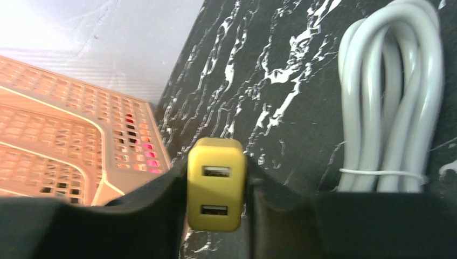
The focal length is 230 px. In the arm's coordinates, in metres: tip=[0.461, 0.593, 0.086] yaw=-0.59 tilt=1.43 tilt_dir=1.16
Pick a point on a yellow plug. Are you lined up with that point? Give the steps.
Yellow plug: pixel (216, 160)
Where the gripper would land if lowered vertically: (275, 174)
Offset right in the image ≈ 0.031 m (measured in the arm's xy plane; from this camera angle, the point appears left of the landing spot)
Offset up in the image ≈ -0.014 m (measured in the arm's xy plane; from this camera angle, the point appears above the landing spot)
Image right, in the arm's axes = (cos(yaw), sin(yaw)) = (cos(-0.59), sin(-0.59)) = (0.831, -0.556)
Image up, in the arm's axes = (-sin(yaw), cos(yaw)) = (0.556, 0.831)
Move = offset right * image right + offset up * image up = 0.031 * (0.831, -0.556) + (-0.014) * (0.556, 0.831) = (0.018, -0.029) m
Target = tip + move = (0.461, 0.593) + (0.018, -0.029) = (0.479, 0.564) m
Distance to move = sqrt(0.018^2 + (-0.029)^2) = 0.034 m
Lined up (within 0.02 m)? 0.034 >= 0.02, so no
